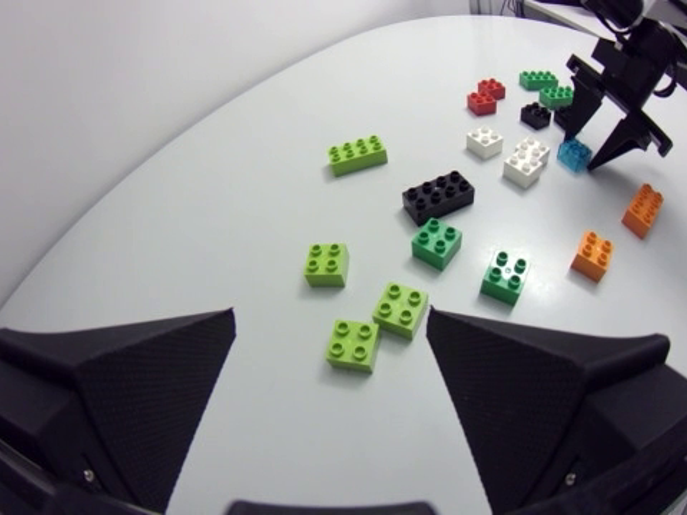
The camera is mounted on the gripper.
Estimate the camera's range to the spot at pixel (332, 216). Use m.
0.322
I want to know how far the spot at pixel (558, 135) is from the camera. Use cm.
32.8
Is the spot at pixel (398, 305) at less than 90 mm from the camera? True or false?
false
